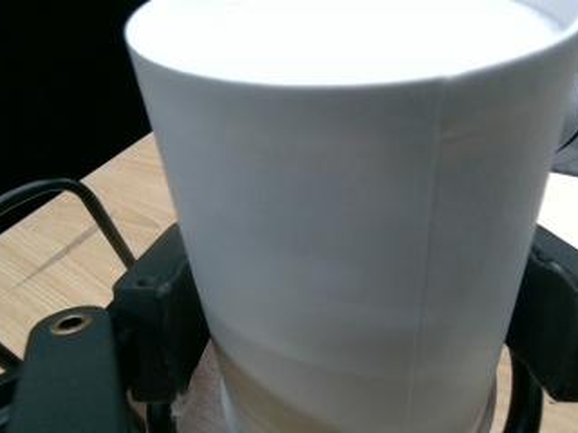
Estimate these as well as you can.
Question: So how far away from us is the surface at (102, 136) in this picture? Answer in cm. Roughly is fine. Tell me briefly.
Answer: Looks like 86 centimetres.

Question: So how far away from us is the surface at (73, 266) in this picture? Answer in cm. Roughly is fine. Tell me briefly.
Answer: Looks like 32 centimetres.

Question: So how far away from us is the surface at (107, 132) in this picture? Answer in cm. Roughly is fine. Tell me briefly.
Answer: Looks like 87 centimetres.

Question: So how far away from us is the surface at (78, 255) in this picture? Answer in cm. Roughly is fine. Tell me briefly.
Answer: Looks like 32 centimetres.

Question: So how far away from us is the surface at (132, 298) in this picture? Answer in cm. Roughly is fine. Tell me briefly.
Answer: Looks like 7 centimetres.

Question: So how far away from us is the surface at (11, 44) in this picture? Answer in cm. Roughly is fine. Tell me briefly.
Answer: Looks like 69 centimetres.

